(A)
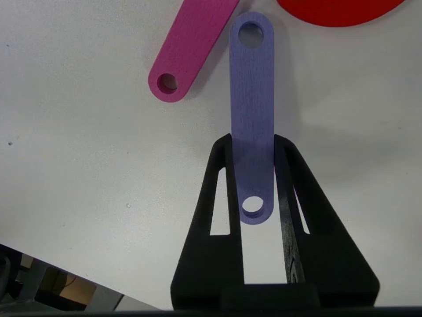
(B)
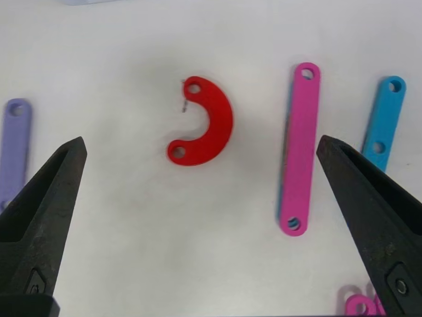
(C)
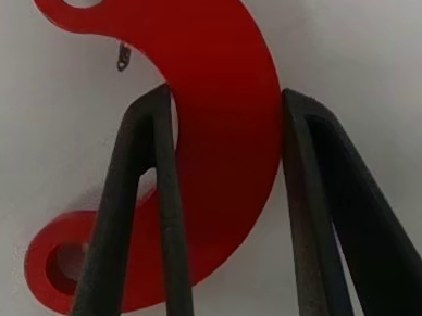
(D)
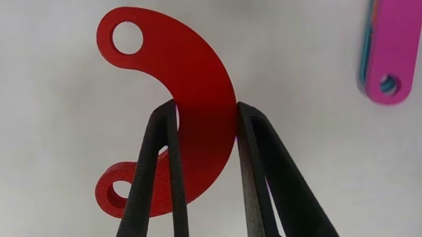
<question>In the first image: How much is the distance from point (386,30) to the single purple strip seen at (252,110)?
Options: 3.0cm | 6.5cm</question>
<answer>6.5cm</answer>
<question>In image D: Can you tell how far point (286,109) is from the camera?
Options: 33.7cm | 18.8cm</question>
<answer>18.8cm</answer>
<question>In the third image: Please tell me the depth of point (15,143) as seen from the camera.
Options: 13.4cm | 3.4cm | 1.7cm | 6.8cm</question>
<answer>13.4cm</answer>
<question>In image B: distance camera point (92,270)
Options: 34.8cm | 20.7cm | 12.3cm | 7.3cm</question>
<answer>20.7cm</answer>
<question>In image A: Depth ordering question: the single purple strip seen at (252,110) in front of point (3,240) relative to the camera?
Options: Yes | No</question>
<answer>Yes</answer>
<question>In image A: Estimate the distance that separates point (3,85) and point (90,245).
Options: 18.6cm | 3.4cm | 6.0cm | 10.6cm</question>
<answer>10.6cm</answer>
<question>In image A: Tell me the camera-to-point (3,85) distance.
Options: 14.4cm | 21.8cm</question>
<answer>14.4cm</answer>
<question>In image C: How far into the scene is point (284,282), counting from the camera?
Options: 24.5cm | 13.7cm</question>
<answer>13.7cm</answer>
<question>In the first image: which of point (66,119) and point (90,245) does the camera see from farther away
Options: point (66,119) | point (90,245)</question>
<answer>point (90,245)</answer>
